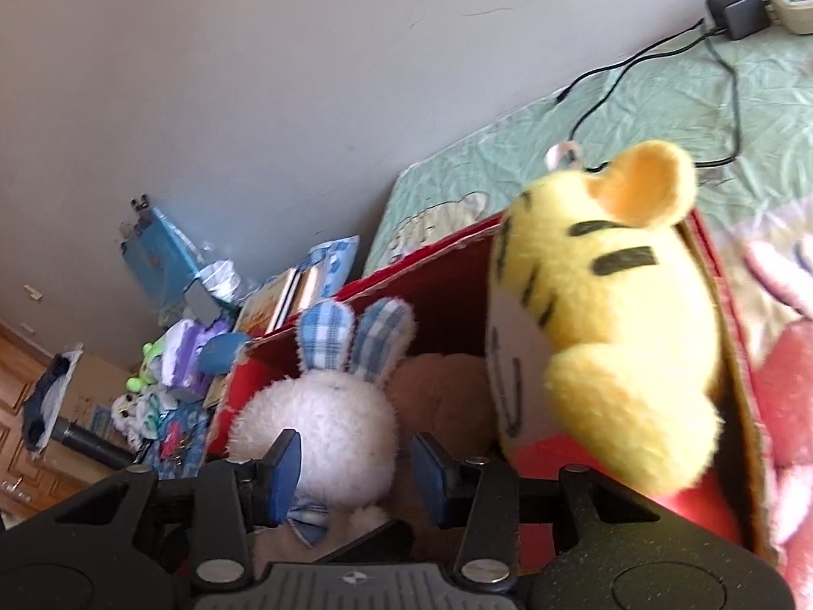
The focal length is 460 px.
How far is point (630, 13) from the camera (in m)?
0.326
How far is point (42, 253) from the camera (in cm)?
109.4
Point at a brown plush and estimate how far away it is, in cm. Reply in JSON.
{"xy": [438, 394], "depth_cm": 20.4}
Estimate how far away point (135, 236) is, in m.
0.853
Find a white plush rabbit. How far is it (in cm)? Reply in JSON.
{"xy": [343, 416], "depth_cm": 17.7}
